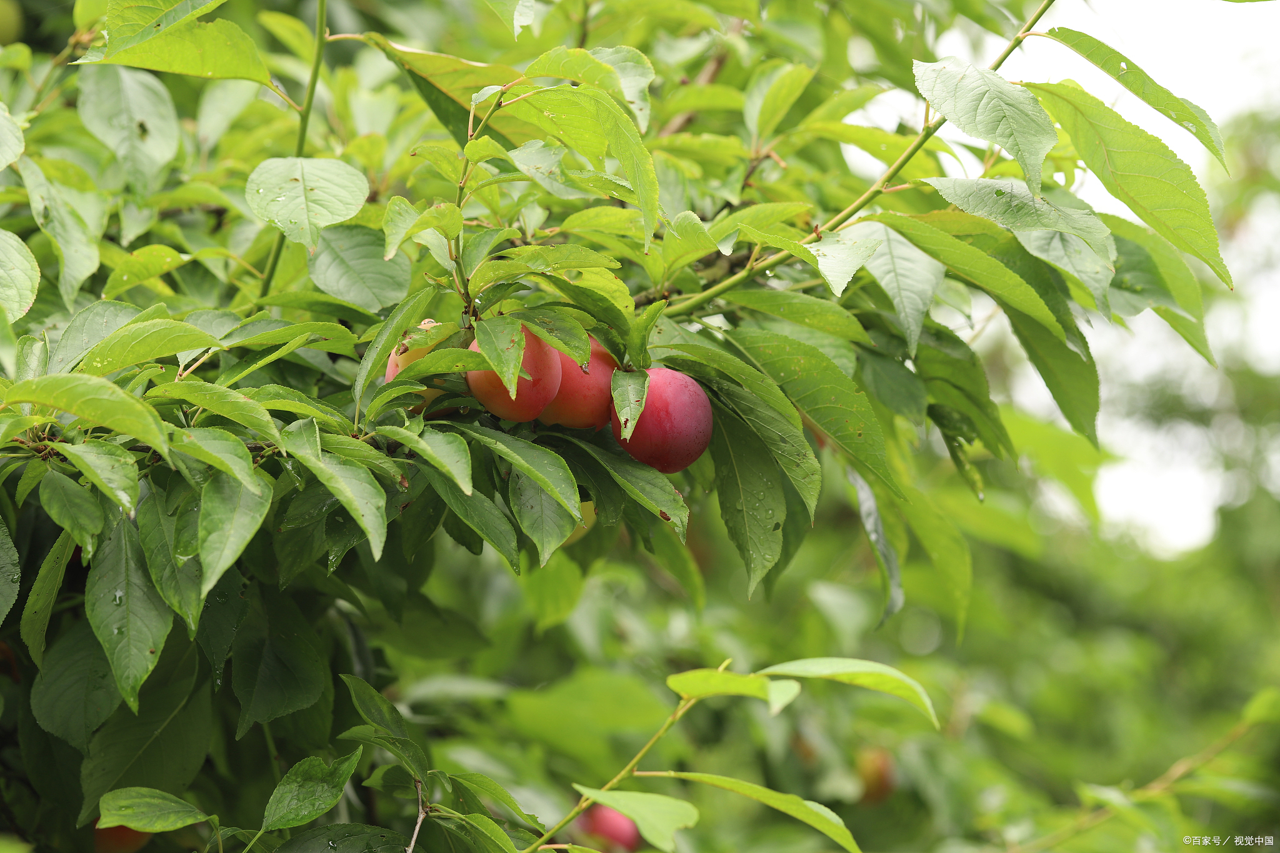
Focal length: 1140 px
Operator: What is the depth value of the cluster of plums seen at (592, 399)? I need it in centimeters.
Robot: 46.8 cm.
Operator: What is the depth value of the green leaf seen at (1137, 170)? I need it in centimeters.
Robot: 47.1 cm.
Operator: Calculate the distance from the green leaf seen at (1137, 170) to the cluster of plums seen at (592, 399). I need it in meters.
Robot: 0.243 m.
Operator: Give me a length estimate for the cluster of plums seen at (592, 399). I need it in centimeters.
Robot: 13.1 cm.
